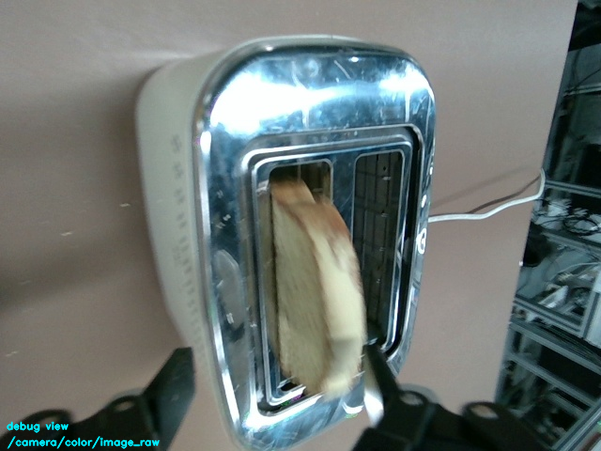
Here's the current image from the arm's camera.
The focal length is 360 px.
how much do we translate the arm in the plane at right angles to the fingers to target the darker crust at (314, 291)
right 1.6 cm, up 3.0 cm
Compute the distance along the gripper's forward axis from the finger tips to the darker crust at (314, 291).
0.6 cm
